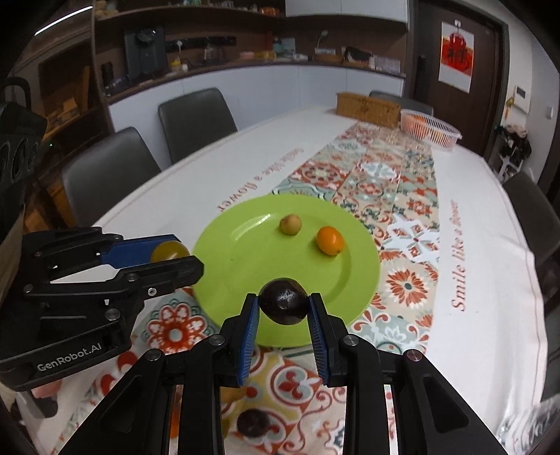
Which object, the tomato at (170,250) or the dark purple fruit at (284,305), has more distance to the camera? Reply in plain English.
Ranking the tomato at (170,250) and the dark purple fruit at (284,305) by depth, the farther comes out as the tomato.
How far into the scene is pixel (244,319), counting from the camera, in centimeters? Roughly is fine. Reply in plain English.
The camera sees pixel (244,319) at a depth of 9 centimeters.
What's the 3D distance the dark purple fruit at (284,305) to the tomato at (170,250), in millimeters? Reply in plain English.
As the crow flies, the dark purple fruit at (284,305) to the tomato at (170,250) is 85 millimeters.
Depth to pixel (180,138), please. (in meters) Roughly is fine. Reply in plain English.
The estimated depth of pixel (180,138) from the camera is 0.81 meters.
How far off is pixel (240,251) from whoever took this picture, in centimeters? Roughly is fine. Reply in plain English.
Seen from the camera, pixel (240,251) lies at a depth of 27 centimeters.
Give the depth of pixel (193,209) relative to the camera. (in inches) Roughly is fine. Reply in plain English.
The range from the camera to pixel (193,209) is 13 inches.
